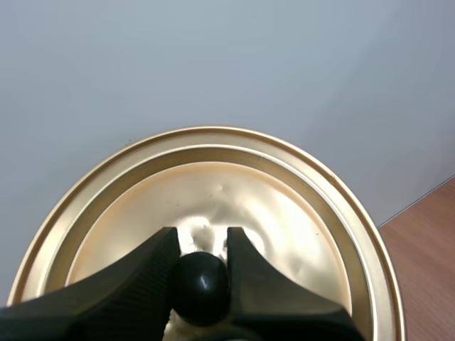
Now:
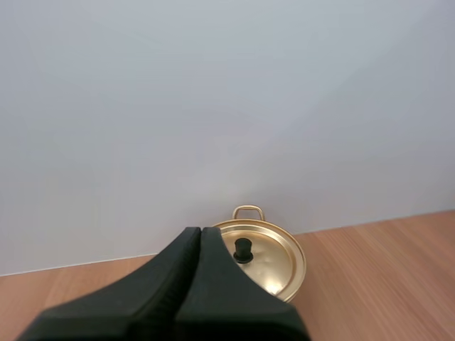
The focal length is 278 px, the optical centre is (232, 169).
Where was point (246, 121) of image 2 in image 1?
hidden
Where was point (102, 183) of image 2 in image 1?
out of view
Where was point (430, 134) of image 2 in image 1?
[414, 134]
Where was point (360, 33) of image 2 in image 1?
[323, 62]
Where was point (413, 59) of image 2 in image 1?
[388, 67]
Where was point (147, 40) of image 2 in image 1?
[5, 208]
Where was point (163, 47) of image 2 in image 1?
[39, 204]
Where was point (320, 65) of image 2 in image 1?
[281, 123]
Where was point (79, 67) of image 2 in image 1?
out of view
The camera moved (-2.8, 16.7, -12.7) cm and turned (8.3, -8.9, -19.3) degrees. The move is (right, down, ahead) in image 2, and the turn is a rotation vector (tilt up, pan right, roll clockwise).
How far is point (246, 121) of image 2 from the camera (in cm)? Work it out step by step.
In image 1: hidden, so can't triangulate
Estimated depth ≈ 41.3 cm
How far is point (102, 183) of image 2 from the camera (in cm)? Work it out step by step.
In image 1: out of view, so can't triangulate
Estimated depth ≈ 42.0 cm
